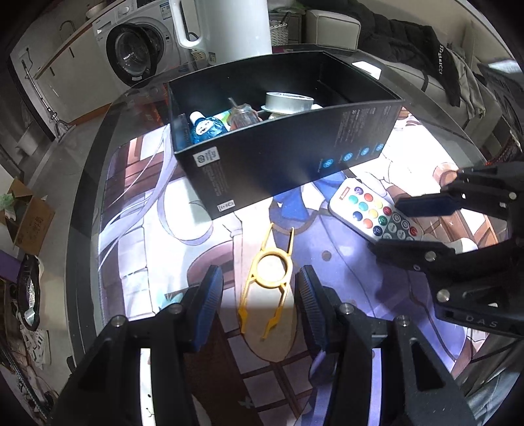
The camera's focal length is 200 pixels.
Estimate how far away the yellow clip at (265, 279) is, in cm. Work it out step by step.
Actual span ~ 2.9 cm
Edge pixels: (248, 275), (289, 287)
Apparent span = sqrt((289 - 248)**2 + (287 - 275)**2) = 43 px
Depth = focal length * actual span / apparent span = 200 * 2.9 / 43 = 13.5 cm
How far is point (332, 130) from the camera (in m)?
0.121
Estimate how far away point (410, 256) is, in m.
0.096
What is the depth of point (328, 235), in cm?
14.3
